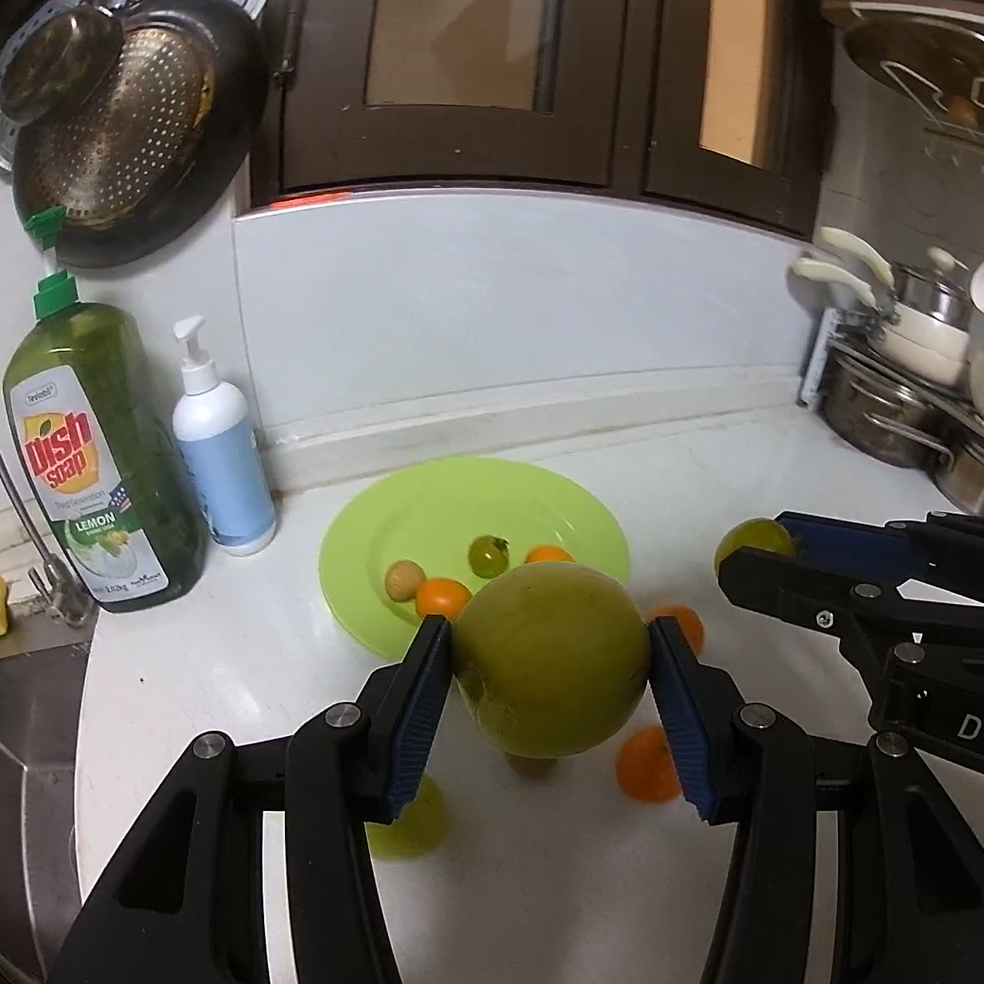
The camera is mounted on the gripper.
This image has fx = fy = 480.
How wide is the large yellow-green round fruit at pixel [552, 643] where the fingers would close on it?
4 cm
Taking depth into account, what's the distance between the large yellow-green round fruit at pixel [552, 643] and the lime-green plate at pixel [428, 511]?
30 cm
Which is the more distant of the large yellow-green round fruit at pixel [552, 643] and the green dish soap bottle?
the green dish soap bottle
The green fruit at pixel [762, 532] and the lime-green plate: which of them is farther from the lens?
the lime-green plate
